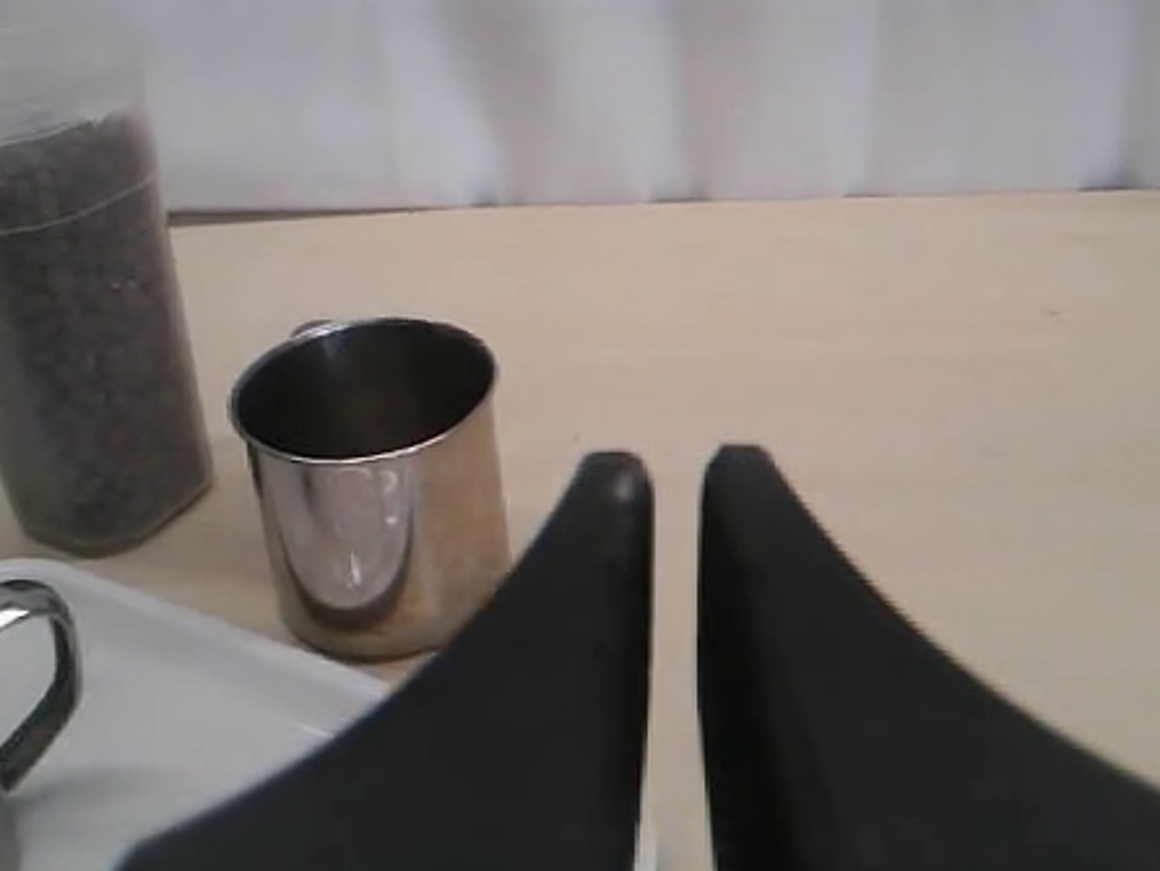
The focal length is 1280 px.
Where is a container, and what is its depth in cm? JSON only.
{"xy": [6, 133], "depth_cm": 39.1}
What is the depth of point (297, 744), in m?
0.379
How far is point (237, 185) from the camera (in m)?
0.723
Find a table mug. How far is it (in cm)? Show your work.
Pixel: (365, 419)
Endpoints: (358, 321), (381, 655)
Apparent size = √((381 − 358)² + (655 − 321)²) = 335 px
Actual size ≈ 11.0 cm
Depth = focal length × actual size ÷ apparent size = 1280 × 11.0 ÷ 335 = 42.0 cm
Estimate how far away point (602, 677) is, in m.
0.076
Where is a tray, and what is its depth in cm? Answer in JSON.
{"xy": [198, 705], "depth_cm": 39.4}
